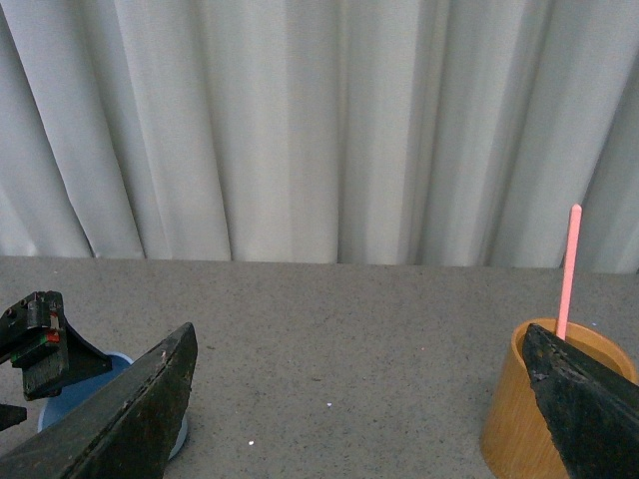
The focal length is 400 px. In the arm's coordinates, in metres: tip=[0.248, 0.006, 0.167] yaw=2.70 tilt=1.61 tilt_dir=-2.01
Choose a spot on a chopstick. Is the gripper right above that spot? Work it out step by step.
Chopstick: at (567, 274)
Where the gripper would land: below the image
Offset right in the image ≈ 0.185 m
Offset up in the image ≈ 0.190 m
Image right, in the arm's axes = (cos(yaw), sin(yaw)) = (cos(2.70), sin(2.70)) = (-0.904, 0.427)
Image up, in the arm's axes = (-sin(yaw), cos(yaw)) = (-0.427, -0.904)
Move = offset right × image right + offset up × image up = 0.185 × (-0.904, 0.427) + 0.190 × (-0.427, -0.904) = (-0.248, -0.093) m
Target = tip + move = (0.248, 0.006) + (-0.248, -0.093) = (0.000, -0.087) m
Length of the move = √((-0.248)² + (-0.093)²) = 0.265 m
Lined up (within 0.02 m)? 0.265 ≥ 0.02, so no
